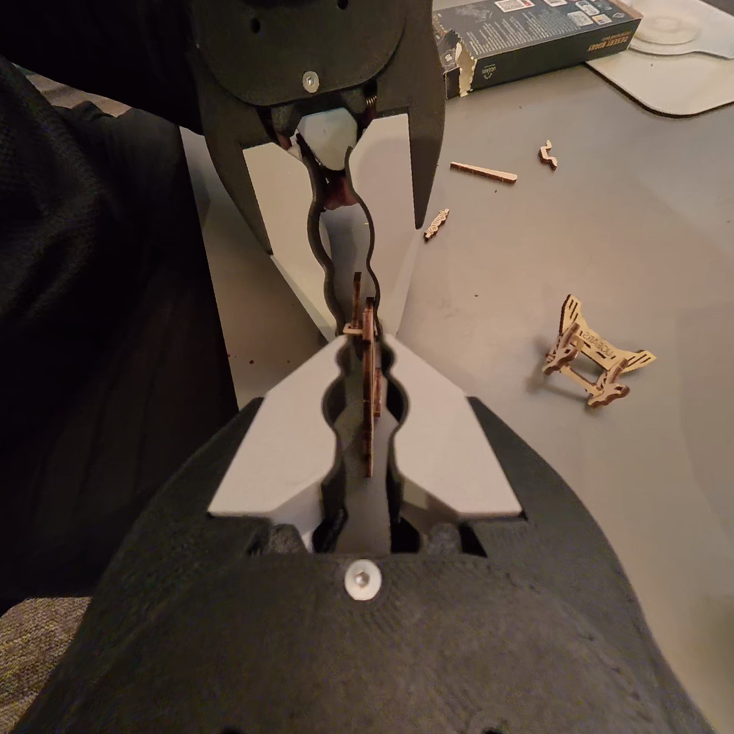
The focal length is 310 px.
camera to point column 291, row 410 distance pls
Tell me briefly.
Measured from the camera, point column 291, row 410 is 89 millimetres away.

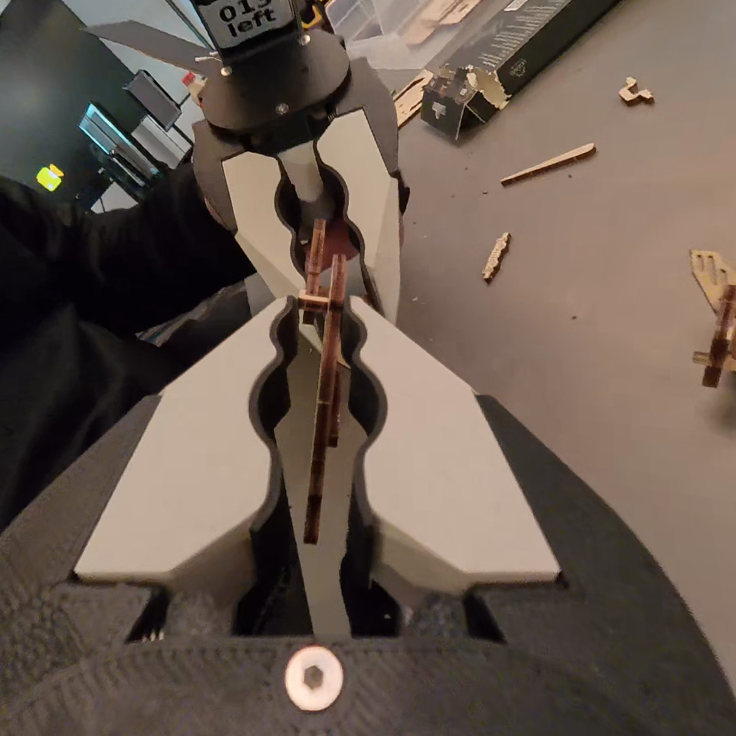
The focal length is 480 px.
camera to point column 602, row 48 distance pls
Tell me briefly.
Measured from the camera, point column 602, row 48 is 324 millimetres away.

